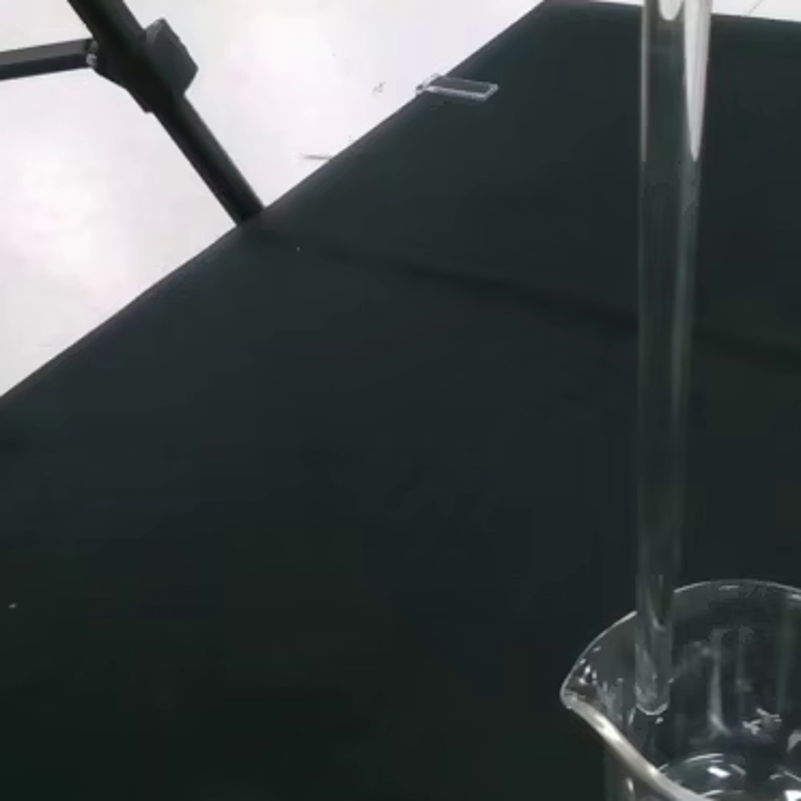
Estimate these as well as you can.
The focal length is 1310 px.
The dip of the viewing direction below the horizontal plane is 36°.
